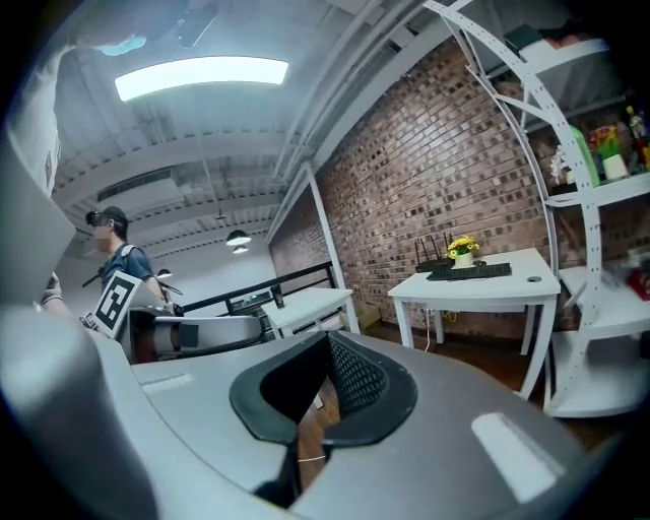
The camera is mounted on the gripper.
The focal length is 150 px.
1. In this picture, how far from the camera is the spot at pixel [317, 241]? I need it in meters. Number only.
2.72
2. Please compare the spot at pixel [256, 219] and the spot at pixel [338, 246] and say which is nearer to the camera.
spot at pixel [338, 246]
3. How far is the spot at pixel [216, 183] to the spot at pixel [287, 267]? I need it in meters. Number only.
2.99
